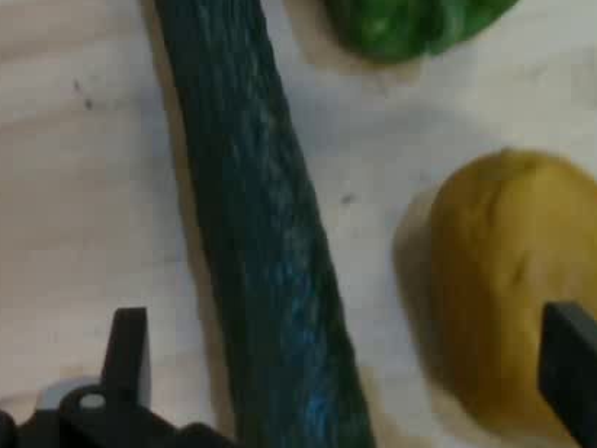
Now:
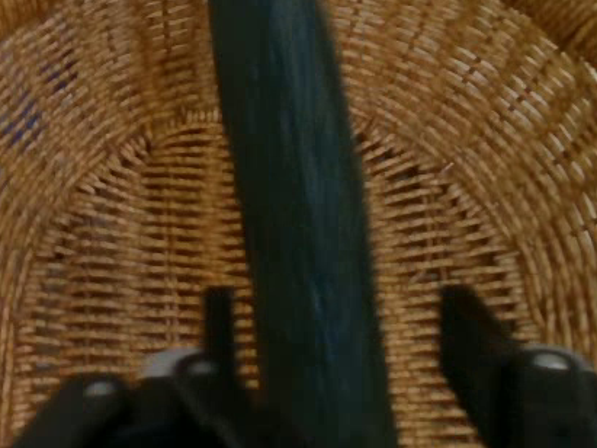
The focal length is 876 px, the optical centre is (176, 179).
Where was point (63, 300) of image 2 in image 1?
out of view
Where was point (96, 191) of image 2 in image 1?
out of view
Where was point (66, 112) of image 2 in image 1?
out of view
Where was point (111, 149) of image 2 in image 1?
out of view
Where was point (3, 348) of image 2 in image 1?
out of view
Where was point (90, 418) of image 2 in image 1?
on the gripper
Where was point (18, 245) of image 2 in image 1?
out of view
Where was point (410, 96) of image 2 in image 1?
out of view
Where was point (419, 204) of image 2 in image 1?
out of view
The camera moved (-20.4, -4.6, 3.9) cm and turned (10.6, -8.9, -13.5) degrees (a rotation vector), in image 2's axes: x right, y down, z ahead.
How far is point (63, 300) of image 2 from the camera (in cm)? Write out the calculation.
In image 1: out of view, so can't triangulate
Depth: about 30.5 cm
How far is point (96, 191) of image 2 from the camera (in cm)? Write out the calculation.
In image 1: out of view, so can't triangulate
Depth: about 32.2 cm
